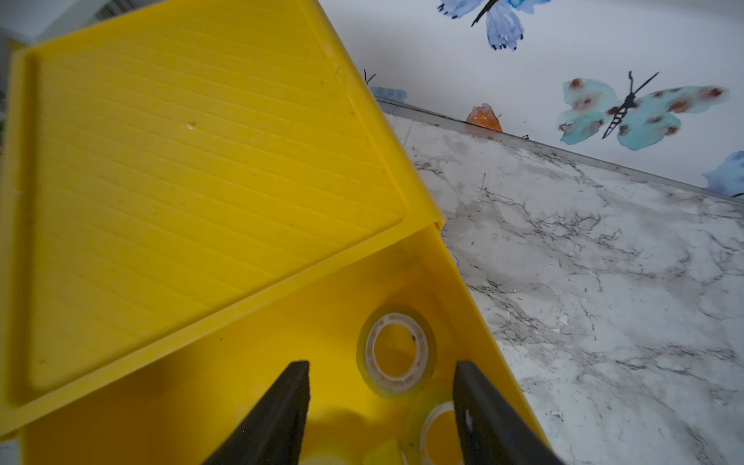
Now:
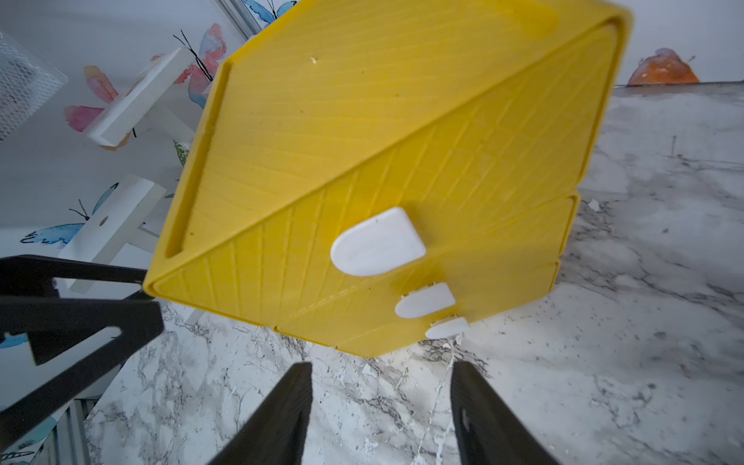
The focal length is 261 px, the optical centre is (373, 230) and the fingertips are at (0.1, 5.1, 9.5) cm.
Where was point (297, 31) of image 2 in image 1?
[159, 55]
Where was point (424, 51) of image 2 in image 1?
[312, 178]
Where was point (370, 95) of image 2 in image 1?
[265, 208]
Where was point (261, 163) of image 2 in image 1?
[136, 267]
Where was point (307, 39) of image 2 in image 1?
[175, 78]
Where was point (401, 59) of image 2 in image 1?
[292, 176]
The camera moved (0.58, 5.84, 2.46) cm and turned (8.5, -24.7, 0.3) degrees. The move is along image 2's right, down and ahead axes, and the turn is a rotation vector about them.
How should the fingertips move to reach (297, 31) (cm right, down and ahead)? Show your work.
In image 1: (159, 55)
Lens distortion: small
Without the rotation = (159, 55) rotated by (-8.5, 24.7, -0.3) degrees = (312, 134)
Disparity in y = 134 - 31 = 103 px
Pixels from centre = 134 - 230 = -96 px
Depth = (focal length · move down - pixels from centre · move ahead) / disparity = (261 · 5.84 - (-96) · 2.46) / 103 = (1524.24 - (-236.16)) / 103 = 1760.4 / 103 = 17.1 cm
Right of the camera ≈ -5.1 cm
Down from the camera ≈ -12.2 cm
Offset = (right, down, depth) - fingertips = (-5.1, -12.2, 17.1) - (0.1, 5.1, 9.5) = (-5.2, -17.3, 7.6) cm
Would the fingertips close on that exact spot? no
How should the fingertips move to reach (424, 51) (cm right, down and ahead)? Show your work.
In image 1: (312, 178)
Lens distortion: small
Without the rotation = (312, 178) rotated by (-8.5, 24.7, -0.3) degrees = (426, 218)
Disparity in y = 218 - 51 = 167 px
Pixels from centre = 218 - 230 = -12 px
Depth = (focal length · move down - pixels from centre · move ahead) / disparity = (261 · 5.84 - (-12) · 2.46) / 167 = (1524.24 - (-29.52)) / 167 = 1553.76 / 167 = 9.3 cm
Right of the camera ≈ 1.8 cm
Down from the camera ≈ -6.0 cm
Offset = (right, down, depth) - fingertips = (1.8, -6.0, 9.3) - (0.1, 5.1, 9.5) = (1.7, -11.1, -0.2) cm
Would the fingertips close on that exact spot? no
